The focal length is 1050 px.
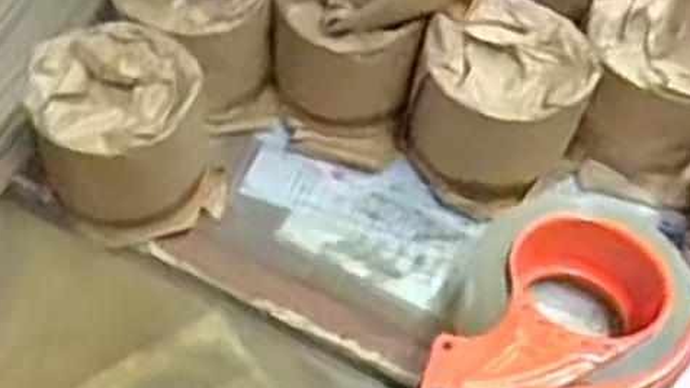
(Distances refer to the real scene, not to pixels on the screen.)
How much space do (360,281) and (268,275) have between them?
0.052 metres

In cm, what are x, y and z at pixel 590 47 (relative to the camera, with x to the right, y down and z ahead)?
(13.6, -8.1, 59.8)

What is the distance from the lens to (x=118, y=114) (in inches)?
21.88

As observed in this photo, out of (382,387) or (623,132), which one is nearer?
(382,387)

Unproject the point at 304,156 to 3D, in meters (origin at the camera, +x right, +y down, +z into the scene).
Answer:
(-0.025, -0.023, 0.643)

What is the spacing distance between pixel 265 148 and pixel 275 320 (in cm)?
12.5

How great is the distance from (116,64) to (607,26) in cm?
27.6

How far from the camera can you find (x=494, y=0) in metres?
0.607

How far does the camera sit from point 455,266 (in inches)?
23.34

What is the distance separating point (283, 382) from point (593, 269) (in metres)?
0.181

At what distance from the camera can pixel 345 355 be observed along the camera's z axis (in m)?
0.558

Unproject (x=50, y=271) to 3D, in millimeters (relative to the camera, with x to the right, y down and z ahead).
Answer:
(-166, 43, 578)

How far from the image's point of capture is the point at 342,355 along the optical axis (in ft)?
1.826

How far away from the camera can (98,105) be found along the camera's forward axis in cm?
56.1

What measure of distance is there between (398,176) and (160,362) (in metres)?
0.185

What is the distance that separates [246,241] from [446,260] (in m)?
0.114

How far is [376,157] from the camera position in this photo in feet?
2.088

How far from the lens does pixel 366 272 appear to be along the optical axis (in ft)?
1.945

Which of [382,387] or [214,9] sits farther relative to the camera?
[214,9]

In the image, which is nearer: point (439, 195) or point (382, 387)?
point (382, 387)

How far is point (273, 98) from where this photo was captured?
0.671m
